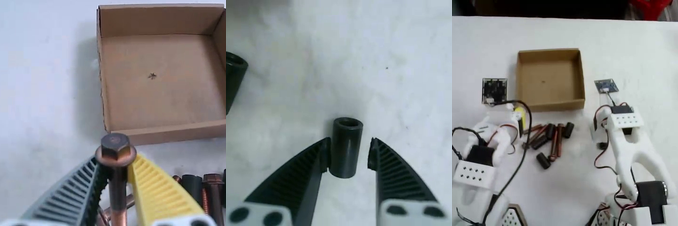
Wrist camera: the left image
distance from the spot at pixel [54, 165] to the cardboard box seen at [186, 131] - 5.0 inches.
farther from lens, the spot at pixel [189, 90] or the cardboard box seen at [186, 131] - The spot at pixel [189, 90].
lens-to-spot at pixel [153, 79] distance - 10.1 inches.
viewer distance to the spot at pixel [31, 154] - 8.4 inches.
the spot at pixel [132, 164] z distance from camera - 4.2 inches.
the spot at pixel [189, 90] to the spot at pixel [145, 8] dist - 4.3 inches.
